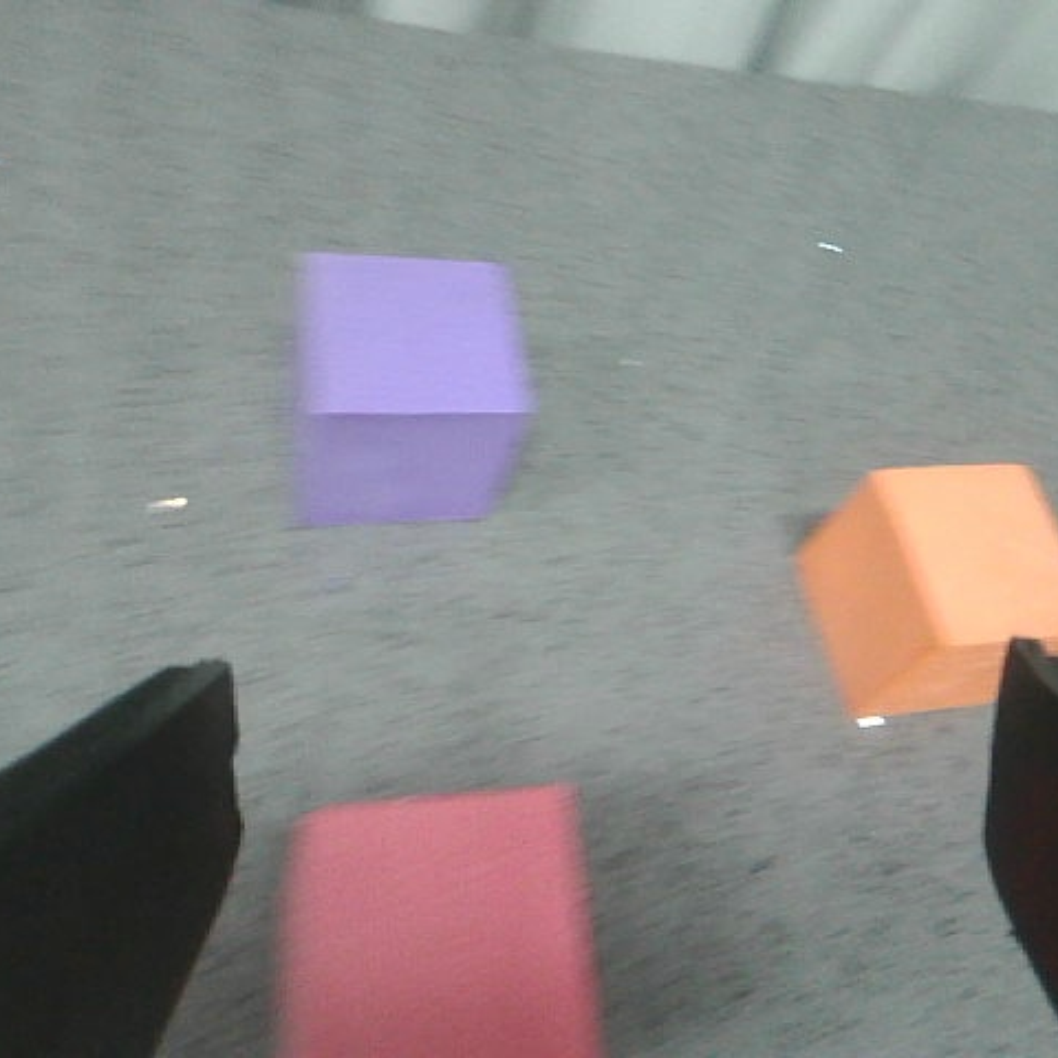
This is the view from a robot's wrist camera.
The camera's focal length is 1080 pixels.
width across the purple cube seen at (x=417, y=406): 66mm
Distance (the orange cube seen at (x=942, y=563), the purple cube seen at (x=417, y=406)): 162mm
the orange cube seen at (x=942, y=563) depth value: 326mm
